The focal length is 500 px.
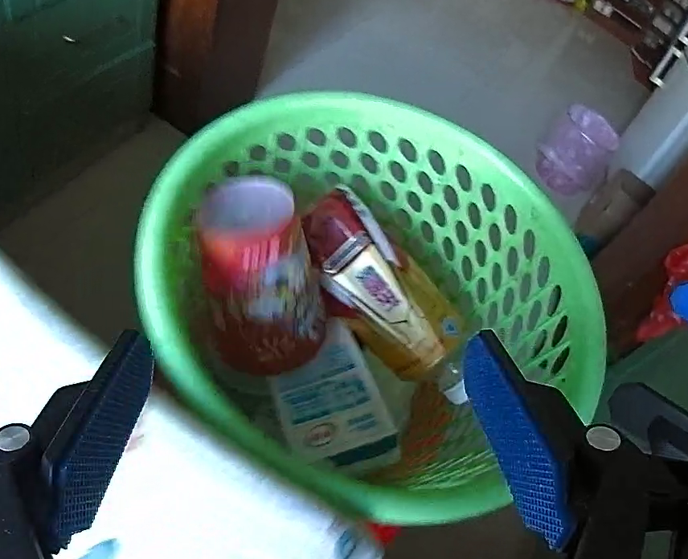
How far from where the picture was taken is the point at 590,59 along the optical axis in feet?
8.375

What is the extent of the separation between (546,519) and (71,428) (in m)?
0.083

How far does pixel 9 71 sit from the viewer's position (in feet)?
2.223

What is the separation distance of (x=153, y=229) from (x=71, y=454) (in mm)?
164

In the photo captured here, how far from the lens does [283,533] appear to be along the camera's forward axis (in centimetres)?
15.5

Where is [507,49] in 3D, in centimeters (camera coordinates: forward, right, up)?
(219.7, 84.2, 112.0)

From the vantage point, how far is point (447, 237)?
0.387 m

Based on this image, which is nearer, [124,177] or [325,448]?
[325,448]

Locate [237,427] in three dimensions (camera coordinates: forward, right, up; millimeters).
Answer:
(183, -40, -58)

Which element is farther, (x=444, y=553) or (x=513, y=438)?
(x=444, y=553)

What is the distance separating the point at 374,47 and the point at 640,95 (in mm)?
1905

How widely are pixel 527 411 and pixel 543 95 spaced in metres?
2.294

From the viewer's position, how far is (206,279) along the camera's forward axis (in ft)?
0.862

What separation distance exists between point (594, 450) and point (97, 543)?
0.481 feet

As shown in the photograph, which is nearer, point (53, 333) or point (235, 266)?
point (53, 333)

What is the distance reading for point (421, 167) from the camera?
1.167 feet

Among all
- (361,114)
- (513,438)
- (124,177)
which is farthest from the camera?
(124,177)

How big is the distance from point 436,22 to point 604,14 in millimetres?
2030

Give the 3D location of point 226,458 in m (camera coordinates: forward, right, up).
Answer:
(0.164, -0.040, -0.064)

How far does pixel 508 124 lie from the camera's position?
5.837ft

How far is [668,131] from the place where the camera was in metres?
1.319

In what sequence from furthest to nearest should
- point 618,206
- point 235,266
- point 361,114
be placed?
point 618,206 > point 361,114 > point 235,266

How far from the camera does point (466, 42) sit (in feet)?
6.819
